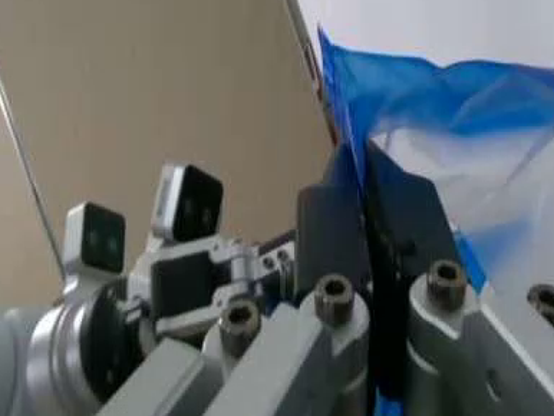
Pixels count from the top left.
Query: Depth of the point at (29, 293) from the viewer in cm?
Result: Approximately 223 centimeters.
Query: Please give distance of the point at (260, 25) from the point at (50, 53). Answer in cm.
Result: It comes to 95 centimeters.
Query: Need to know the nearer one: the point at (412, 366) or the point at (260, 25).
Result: The point at (412, 366) is in front.
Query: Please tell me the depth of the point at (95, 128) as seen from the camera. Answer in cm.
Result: Roughly 218 centimeters from the viewpoint.
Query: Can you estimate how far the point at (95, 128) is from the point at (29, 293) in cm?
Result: I get 65 centimeters.
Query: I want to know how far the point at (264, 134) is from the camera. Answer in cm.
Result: That's 228 centimeters.
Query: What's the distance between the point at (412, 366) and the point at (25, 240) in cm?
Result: It's about 244 centimeters.
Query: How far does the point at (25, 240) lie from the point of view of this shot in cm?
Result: Estimated at 222 centimeters.
